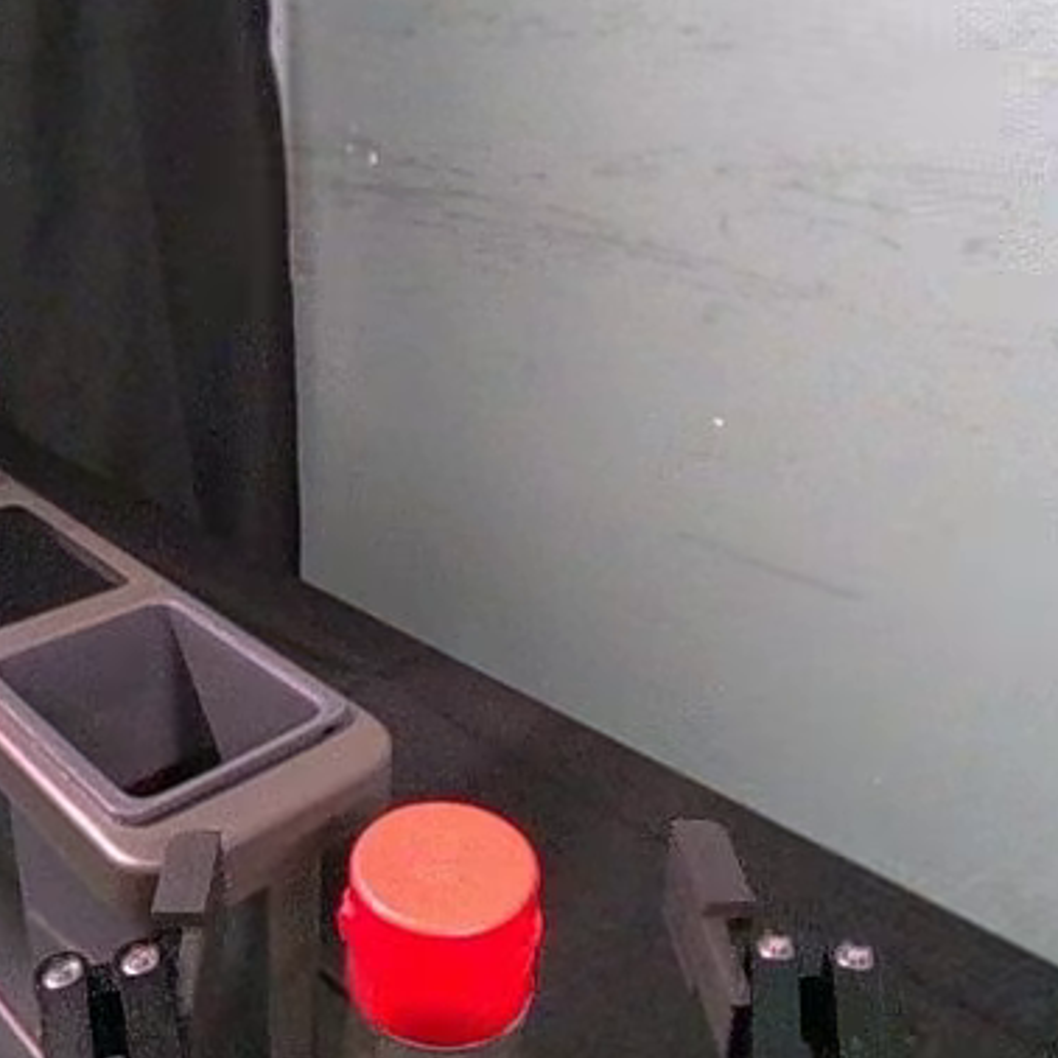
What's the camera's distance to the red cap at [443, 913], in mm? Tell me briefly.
The distance between the lens and the red cap at [443, 913] is 159 mm.
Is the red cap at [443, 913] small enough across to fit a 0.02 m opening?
No
